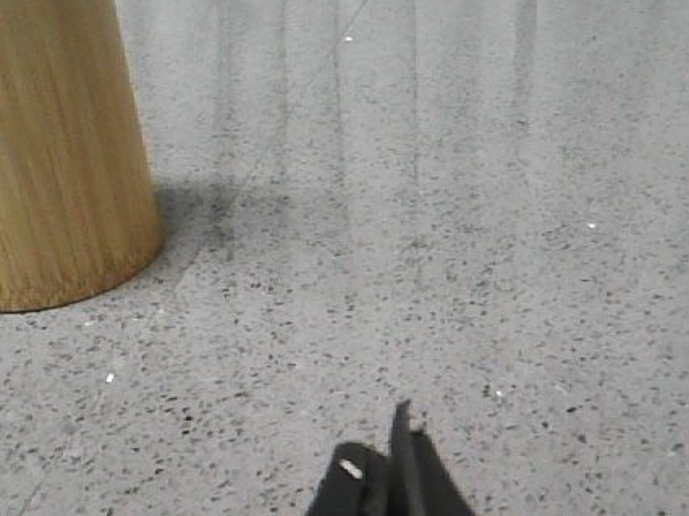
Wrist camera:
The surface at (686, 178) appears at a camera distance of 0.336 m.
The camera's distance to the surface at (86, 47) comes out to 0.256 m.
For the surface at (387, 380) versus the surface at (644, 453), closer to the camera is the surface at (644, 453).
